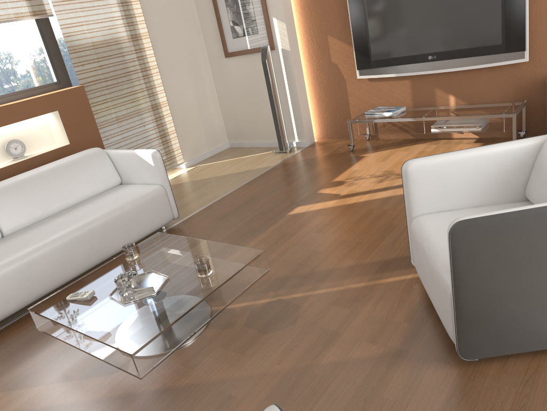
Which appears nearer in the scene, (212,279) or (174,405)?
(174,405)

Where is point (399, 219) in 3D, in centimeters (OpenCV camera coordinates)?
(86, 10, 324)

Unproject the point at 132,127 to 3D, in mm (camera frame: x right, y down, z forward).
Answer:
(-1488, -822, 5008)

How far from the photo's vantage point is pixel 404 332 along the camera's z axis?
2160mm

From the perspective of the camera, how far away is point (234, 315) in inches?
101

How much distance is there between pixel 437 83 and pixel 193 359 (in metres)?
3.55

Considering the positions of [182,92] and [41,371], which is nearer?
[41,371]

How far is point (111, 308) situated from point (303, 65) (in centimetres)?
386

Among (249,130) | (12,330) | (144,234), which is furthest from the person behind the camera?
(249,130)

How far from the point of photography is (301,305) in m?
2.52

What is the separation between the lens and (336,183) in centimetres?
413

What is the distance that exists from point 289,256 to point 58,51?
320 centimetres

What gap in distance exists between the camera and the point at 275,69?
208 inches

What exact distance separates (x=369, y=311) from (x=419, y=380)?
51cm

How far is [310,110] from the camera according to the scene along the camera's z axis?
18.2 feet

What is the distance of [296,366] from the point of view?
2093 millimetres

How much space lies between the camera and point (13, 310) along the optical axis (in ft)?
9.64

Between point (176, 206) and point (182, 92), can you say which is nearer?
point (176, 206)

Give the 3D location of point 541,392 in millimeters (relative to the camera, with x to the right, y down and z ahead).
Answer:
(970, 674, 1715)

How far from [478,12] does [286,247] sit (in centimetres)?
266

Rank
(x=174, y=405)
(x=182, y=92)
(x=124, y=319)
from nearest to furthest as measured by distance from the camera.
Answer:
1. (x=174, y=405)
2. (x=124, y=319)
3. (x=182, y=92)

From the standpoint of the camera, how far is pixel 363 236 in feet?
10.2

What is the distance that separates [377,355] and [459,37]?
10.6 ft
